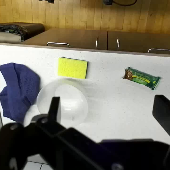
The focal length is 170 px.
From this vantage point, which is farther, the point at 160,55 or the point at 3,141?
the point at 160,55

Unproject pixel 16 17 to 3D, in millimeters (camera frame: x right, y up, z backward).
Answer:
(-595, 588, -1473)

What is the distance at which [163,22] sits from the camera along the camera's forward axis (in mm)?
1323

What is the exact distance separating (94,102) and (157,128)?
28.2 centimetres

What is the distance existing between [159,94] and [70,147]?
66.4 centimetres

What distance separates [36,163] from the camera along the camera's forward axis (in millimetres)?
971

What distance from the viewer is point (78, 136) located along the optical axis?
3.68 inches

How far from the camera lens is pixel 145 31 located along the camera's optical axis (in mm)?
1366

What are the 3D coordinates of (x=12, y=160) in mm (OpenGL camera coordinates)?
(-35, -37, -82)

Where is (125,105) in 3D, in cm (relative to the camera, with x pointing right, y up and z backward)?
(16.2, -8.2, -71.2)

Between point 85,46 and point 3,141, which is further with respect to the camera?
point 85,46

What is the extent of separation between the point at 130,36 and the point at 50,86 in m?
0.714

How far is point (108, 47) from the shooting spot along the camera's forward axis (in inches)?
31.48

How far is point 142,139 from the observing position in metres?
0.716

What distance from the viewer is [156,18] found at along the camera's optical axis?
131.9 centimetres

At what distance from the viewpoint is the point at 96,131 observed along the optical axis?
78.3cm

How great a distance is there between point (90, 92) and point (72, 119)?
0.467 feet

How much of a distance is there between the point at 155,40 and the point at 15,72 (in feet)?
2.623

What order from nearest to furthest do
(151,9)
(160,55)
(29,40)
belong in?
1. (160,55)
2. (29,40)
3. (151,9)

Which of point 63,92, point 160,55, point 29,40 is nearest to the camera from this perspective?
point 160,55

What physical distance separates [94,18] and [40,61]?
87.6cm

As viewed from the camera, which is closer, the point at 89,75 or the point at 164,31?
the point at 89,75

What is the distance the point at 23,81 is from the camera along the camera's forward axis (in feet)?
2.240
